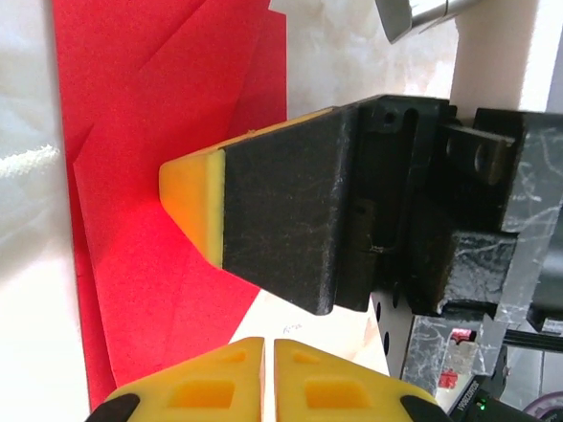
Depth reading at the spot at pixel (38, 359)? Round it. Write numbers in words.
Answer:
eleven centimetres
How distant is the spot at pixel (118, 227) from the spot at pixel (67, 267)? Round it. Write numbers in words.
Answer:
two centimetres
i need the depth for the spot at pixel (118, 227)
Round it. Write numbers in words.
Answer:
twelve centimetres
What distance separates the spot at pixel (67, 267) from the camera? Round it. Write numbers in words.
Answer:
twelve centimetres
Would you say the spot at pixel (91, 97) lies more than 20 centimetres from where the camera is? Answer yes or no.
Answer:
no
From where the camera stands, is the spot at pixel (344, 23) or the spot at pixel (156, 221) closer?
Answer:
the spot at pixel (156, 221)
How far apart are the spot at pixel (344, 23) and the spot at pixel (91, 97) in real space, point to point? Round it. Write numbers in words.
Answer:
thirteen centimetres
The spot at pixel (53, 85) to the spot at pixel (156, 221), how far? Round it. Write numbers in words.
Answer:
five centimetres
